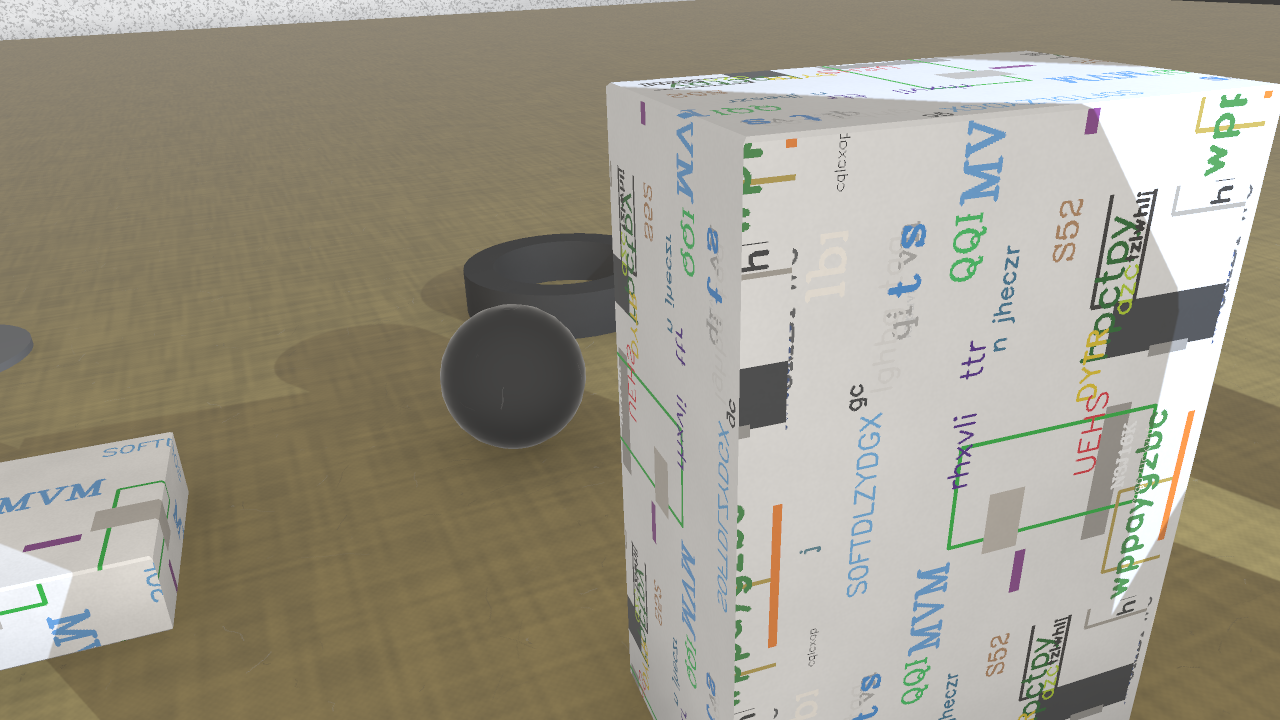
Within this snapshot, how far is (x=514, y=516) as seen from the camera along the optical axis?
0.327 m

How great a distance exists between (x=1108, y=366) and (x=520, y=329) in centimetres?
21.5

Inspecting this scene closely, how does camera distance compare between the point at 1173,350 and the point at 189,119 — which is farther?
the point at 189,119

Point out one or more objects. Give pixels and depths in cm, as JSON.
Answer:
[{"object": "ball", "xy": [512, 376], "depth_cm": 33.8}]

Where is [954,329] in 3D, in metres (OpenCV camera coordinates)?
(0.054, -0.005, 0.160)

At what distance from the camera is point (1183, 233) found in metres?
0.169

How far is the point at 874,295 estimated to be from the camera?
152 mm

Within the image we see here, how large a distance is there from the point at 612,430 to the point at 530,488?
52 mm

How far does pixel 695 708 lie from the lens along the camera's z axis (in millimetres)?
202

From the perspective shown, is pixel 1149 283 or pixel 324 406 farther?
pixel 324 406

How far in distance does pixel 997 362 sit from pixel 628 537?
0.343 ft

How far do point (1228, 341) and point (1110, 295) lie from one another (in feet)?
1.118

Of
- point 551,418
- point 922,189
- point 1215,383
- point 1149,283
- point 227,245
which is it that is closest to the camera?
point 922,189

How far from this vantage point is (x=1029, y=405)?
0.173 m

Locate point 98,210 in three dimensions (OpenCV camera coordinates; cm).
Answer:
(-43.2, -11.9, 74.2)

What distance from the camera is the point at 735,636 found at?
0.170 m

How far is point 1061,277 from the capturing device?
0.537 feet

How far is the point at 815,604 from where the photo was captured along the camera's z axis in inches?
6.86
